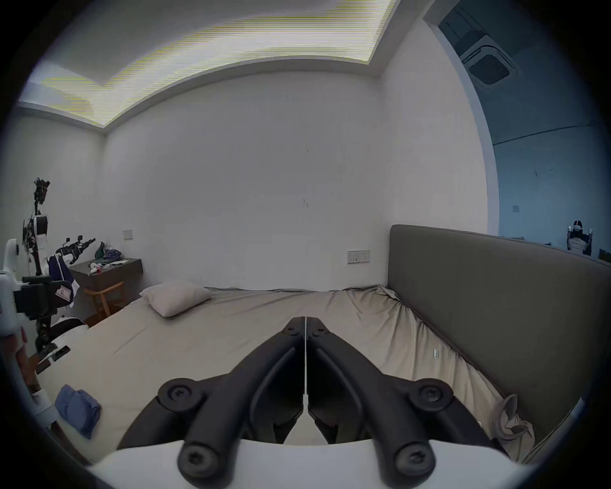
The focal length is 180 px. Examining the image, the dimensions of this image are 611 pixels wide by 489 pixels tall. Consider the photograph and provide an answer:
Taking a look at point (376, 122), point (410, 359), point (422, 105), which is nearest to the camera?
point (410, 359)

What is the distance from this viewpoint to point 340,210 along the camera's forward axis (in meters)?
1.256

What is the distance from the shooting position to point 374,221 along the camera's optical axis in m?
1.268

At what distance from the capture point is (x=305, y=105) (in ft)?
3.679

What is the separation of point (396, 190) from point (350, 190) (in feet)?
1.156

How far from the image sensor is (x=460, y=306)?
0.544 meters

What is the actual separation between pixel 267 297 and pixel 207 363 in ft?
2.265

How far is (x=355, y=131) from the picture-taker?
1158 millimetres

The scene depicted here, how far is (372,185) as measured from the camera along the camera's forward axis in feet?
4.018

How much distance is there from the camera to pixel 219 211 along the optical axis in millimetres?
1247

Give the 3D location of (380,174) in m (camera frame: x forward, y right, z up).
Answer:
(1.211, 0.561, 0.522)

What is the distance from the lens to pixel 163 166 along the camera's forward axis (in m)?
1.175

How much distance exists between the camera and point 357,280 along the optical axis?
4.386ft

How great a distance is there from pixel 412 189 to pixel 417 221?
8.37 inches

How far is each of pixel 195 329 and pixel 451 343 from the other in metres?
1.239

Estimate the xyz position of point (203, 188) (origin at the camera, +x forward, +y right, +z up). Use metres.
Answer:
(1.219, -0.788, 0.440)

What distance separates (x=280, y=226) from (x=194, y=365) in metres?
0.996

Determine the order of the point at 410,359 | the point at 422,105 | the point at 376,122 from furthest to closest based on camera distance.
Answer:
the point at 376,122
the point at 422,105
the point at 410,359

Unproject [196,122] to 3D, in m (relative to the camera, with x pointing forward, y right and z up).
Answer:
(1.120, -0.929, 1.045)

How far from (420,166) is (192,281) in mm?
1876

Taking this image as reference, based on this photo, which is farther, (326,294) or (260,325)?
(326,294)

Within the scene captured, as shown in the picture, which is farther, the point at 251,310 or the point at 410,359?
the point at 251,310
